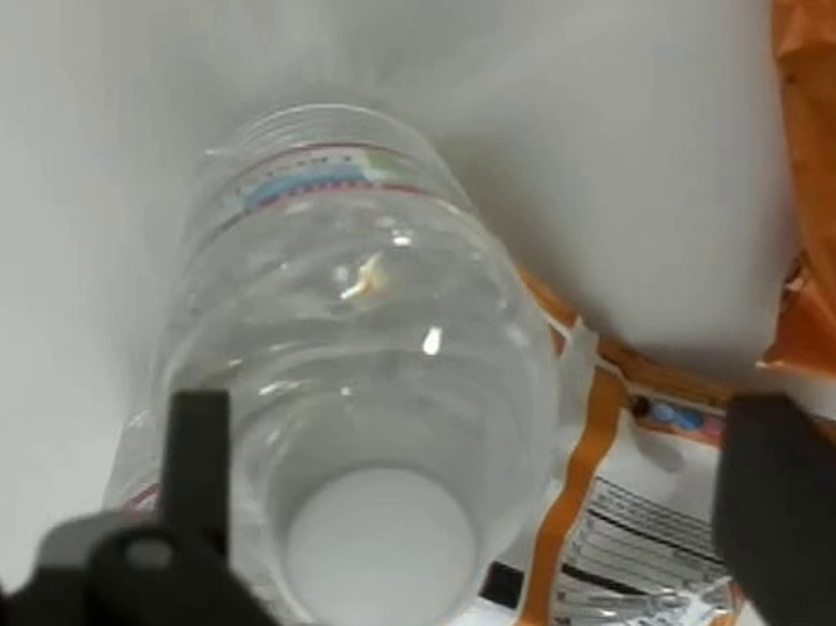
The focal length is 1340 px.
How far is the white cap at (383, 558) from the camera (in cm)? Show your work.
Physical span ≈ 2.3 cm
Opposite edges: (316, 491), (445, 620)
Apparent span = √((445 - 316)² + (620 - 491)²) = 182 px
Depth = focal length · physical span / apparent span = 1340 · 2.3 / 182 = 16.9 cm
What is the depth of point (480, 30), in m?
0.334
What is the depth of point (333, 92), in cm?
33.9
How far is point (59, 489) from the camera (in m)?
0.373
